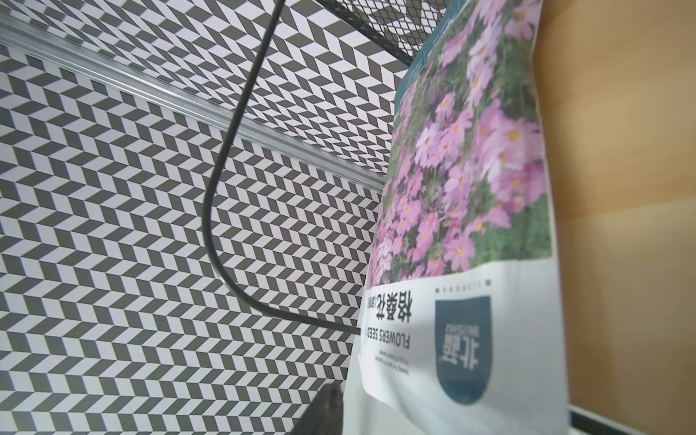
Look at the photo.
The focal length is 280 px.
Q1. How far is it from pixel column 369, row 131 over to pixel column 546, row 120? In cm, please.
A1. Straight line: 50.8cm.

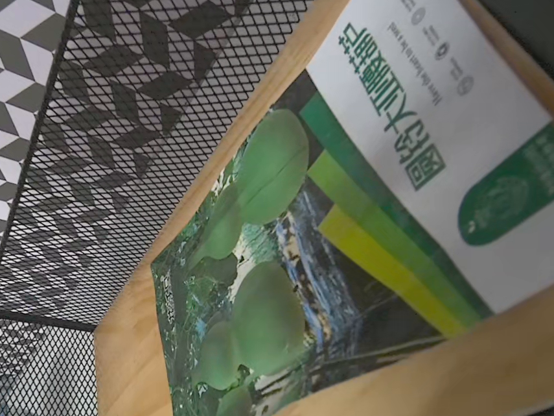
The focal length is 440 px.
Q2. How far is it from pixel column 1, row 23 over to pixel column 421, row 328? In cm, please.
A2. Straight line: 27.2cm.

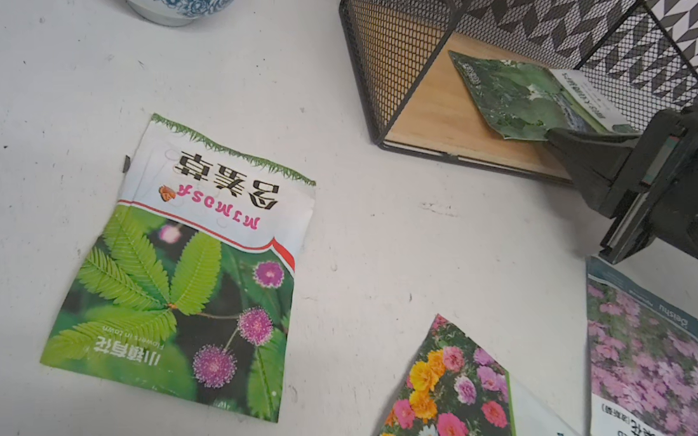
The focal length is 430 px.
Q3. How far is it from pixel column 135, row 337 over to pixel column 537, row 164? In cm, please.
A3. Straight line: 37.0cm.

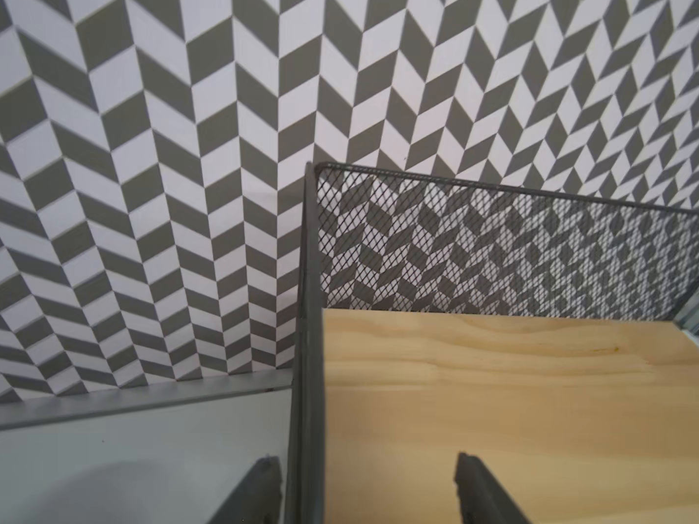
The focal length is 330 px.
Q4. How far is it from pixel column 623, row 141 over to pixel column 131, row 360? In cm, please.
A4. Straight line: 51.5cm.

